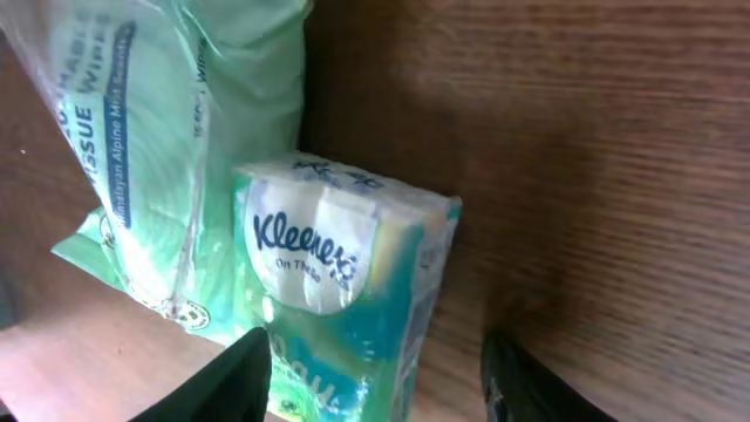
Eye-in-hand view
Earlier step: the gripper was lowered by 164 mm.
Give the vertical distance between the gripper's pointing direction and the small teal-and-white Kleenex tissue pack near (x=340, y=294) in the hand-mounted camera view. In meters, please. up 0.021
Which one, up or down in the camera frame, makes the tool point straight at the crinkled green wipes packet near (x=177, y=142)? up
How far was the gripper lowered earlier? It was lowered by 164 mm.
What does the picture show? Two green plastic packets, one of them labelled Kleenex, lie on a brown wooden surface, with dark gripper fingertips at the bottom edge.
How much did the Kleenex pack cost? Can't tell from the photo.
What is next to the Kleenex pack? A crinkled pale green wipes packet is next to it.
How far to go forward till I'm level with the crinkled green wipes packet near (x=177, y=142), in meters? 0.014
